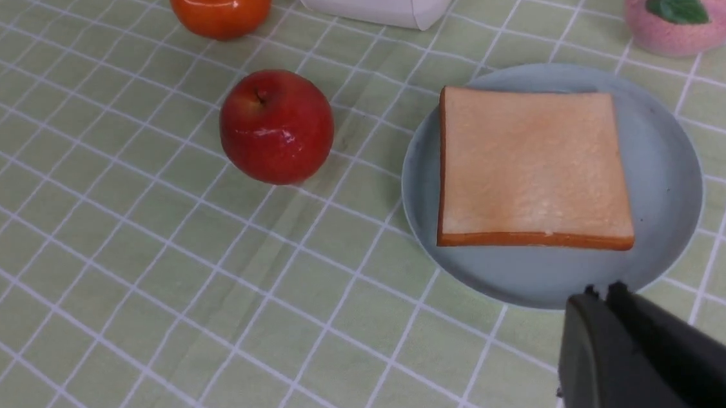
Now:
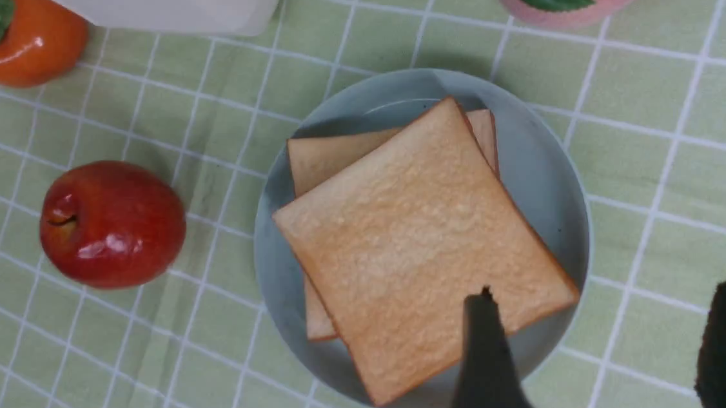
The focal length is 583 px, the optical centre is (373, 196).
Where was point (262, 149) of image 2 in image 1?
[406, 111]
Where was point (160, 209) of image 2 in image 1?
[330, 118]
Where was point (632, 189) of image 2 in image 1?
[718, 168]
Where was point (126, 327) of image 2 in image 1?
[240, 231]
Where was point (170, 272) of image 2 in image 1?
[299, 190]
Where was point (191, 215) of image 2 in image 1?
[329, 150]
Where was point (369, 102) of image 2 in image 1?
[513, 83]
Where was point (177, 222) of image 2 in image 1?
[333, 138]
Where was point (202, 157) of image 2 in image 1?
[350, 109]
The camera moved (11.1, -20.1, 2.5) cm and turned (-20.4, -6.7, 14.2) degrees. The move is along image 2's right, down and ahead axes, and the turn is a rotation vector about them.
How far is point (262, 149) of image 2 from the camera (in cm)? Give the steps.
Same point in image 1: (406, 111)
Lens distortion: small
Without the rotation = (406, 111) rotated by (20.4, 6.7, -14.2) degrees = (431, -140)
Parallax in y = -140 - 149 = -289 px
Pixels from centre = -140 - 196 = -336 px
Depth = (focal length * move down - pixels from centre * move ahead) / parallax = (583 * (-20.1) - (-336) * 2.5) / (-289) = (-11718.3 - (-840)) / (-289) = -10878.3 / (-289) = 37.6 cm
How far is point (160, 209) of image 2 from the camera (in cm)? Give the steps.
Same point in image 1: (330, 118)
Lens distortion: small
Without the rotation = (330, 118) rotated by (20.4, 6.7, -14.2) degrees = (350, -105)
Parallax in y = -105 - 209 = -314 px
Pixels from centre = -105 - 196 = -301 px
Depth = (focal length * move down - pixels from centre * move ahead) / parallax = (583 * (-20.1) - (-301) * 2.5) / (-314) = (-11718.3 - (-752.5)) / (-314) = -10965.8 / (-314) = 34.9 cm
